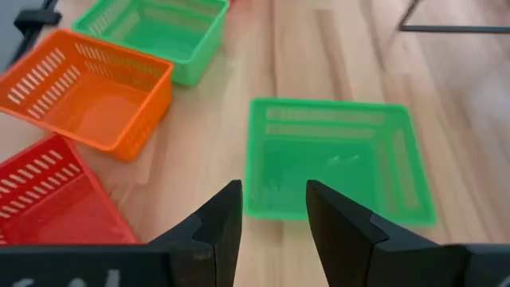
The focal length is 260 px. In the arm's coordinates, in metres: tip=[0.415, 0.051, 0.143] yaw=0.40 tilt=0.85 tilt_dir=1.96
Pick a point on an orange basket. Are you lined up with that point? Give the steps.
Orange basket: at (88, 88)
Going straight down, the gripper lands at: (265, 241)
Offset right in the picture ≈ -0.213 m
Offset up in the picture ≈ 0.174 m
Picture right, in the arm's axes = (cos(yaw), sin(yaw)) = (cos(0.40), sin(0.40)) = (0.921, 0.389)
Picture up, in the arm's axes = (-sin(yaw), cos(yaw)) = (-0.389, 0.921)
Move = offset right × picture right + offset up × picture up = -0.213 × (0.921, 0.389) + 0.174 × (-0.389, 0.921) = (-0.264, 0.077) m
Goal = tip + move = (0.415, 0.051) + (-0.264, 0.077) = (0.151, 0.128) m
Distance to move = √((-0.264)² + 0.077²) = 0.275 m
Lined up (within 0.02 m)? 0.275 ≥ 0.02, so no
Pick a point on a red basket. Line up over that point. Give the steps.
Red basket: at (57, 207)
Going straight down, the gripper lands at: (265, 241)
Offset right in the picture ≈ -0.201 m
Offset up in the picture ≈ 0.028 m
Picture right, in the arm's axes = (cos(yaw), sin(yaw)) = (cos(0.40), sin(0.40)) = (0.921, 0.389)
Picture up, in the arm's axes = (-sin(yaw), cos(yaw)) = (-0.389, 0.921)
Move = offset right × picture right + offset up × picture up = -0.201 × (0.921, 0.389) + 0.028 × (-0.389, 0.921) = (-0.196, -0.052) m
Goal = tip + move = (0.415, 0.051) + (-0.196, -0.052) = (0.219, -0.001) m
Distance to move = √((-0.196)² + (-0.052)²) = 0.203 m
Lined up already (within 0.02 m)? 0.203 ≥ 0.02, so no
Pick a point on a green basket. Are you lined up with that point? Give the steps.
Green basket: at (343, 143)
Going straight down, the gripper lands at: (265, 241)
Offset right in the picture ≈ 0.086 m
Offset up in the picture ≈ 0.101 m
Picture right, in the arm's axes = (cos(yaw), sin(yaw)) = (cos(0.40), sin(0.40)) = (0.921, 0.389)
Picture up, in the arm's axes = (-sin(yaw), cos(yaw)) = (-0.389, 0.921)
Move = offset right × picture right + offset up × picture up = 0.086 × (0.921, 0.389) + 0.101 × (-0.389, 0.921) = (0.040, 0.126) m
Goal = tip + move = (0.415, 0.051) + (0.040, 0.126) = (0.455, 0.177) m
Distance to move = √(0.040² + 0.126²) = 0.132 m
Lined up (within 0.02 m)? 0.132 ≥ 0.02, so no
